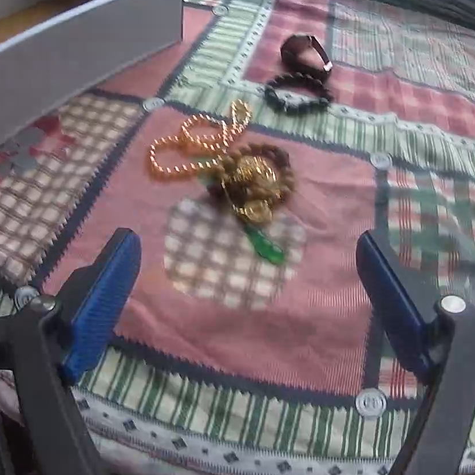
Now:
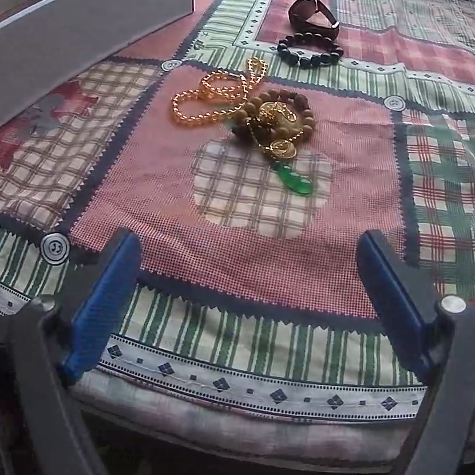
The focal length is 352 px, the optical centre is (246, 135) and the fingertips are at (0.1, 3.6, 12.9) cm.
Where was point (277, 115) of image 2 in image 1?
[254, 174]
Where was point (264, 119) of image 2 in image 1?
[241, 179]
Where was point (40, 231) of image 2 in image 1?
[14, 284]
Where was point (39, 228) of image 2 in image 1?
[12, 281]
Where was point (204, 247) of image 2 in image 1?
[170, 314]
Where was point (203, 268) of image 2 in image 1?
[167, 335]
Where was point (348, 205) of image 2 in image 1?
[318, 277]
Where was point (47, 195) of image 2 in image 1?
[21, 246]
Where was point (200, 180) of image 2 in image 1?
[171, 241]
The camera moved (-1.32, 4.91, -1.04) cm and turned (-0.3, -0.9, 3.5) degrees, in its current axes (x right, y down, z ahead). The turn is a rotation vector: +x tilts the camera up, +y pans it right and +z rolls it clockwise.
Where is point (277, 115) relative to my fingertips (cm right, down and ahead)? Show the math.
Match in image 1: (254, 174)
Lens distortion: small
Without the rotation = (254, 174) rotated by (0.3, 0.9, -3.5) degrees = (262, 171)
Disparity in y = 171 − 115 = 56 px
Pixels from centre = 171 − 135 = 36 px
Depth = (focal length × move down − pixels from centre × move ahead) / disparity = (352 × 4.91 − 36 × (-1.04)) / 56 = (1728.32 − (-37.44)) / 56 = 1765.76 / 56 = 31.5 cm
Right of the camera = (x − centre x) × depth / focal length = (277 − 246) × 31.5 / 352 = 2.8 cm
Down from the camera = (y − centre y) × depth / focal length = (115 − 135) × 31.5 / 352 = -1.8 cm
From the fingertips = (right, down, depth) − fingertips = (2.8, -1.8, 31.5) − (0.1, 3.6, 12.9) = (2.7, -5.4, 18.6) cm
Between the fingers? no
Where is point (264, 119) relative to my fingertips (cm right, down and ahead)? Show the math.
Match in image 1: (241, 179)
Lens distortion: small
Without the rotation = (241, 179) rotated by (0.3, 0.9, -3.5) degrees = (249, 177)
Disparity in y = 177 − 119 = 58 px
Pixels from centre = 177 − 135 = 42 px
Depth = (focal length × move down − pixels from centre × move ahead) / disparity = (352 × 4.91 − 42 × (-1.04)) / 58 = (1728.32 − (-43.68)) / 58 = 1772 / 58 = 30.6 cm
Right of the camera = (x − centre x) × depth / focal length = (264 − 246) × 30.6 / 352 = 1.6 cm
Down from the camera = (y − centre y) × depth / focal length = (119 − 135) × 30.6 / 352 = -1.4 cm
From the fingertips = (right, down, depth) − fingertips = (1.6, -1.4, 30.6) − (0.1, 3.6, 12.9) = (1.5, -5.0, 17.7) cm
Between the fingers? no
